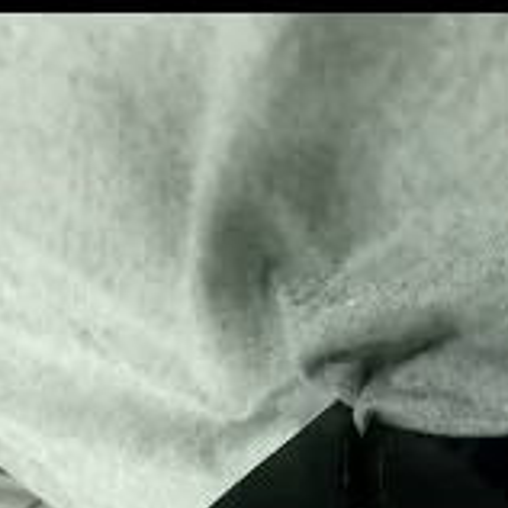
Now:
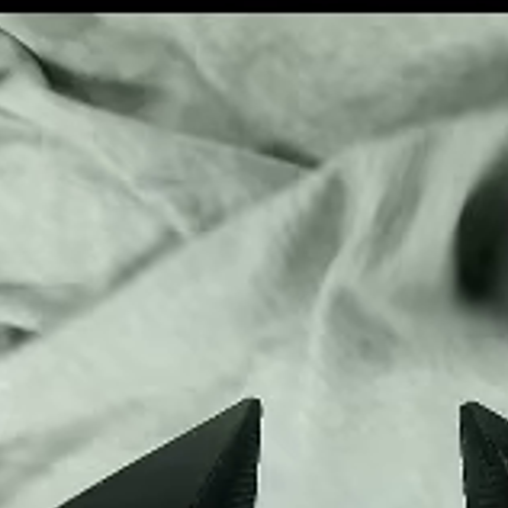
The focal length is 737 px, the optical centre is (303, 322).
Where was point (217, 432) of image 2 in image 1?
on the gripper
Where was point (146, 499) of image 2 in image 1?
on the gripper
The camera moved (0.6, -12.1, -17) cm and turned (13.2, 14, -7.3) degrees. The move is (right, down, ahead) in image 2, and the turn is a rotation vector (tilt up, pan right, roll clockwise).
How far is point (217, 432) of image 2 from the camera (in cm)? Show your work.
Match in image 1: it moves with the camera, so can't triangulate
Depth by eye ≈ 14.5 cm
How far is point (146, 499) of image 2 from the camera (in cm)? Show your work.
Match in image 1: it moves with the camera, so can't triangulate
Depth by eye ≈ 12.0 cm
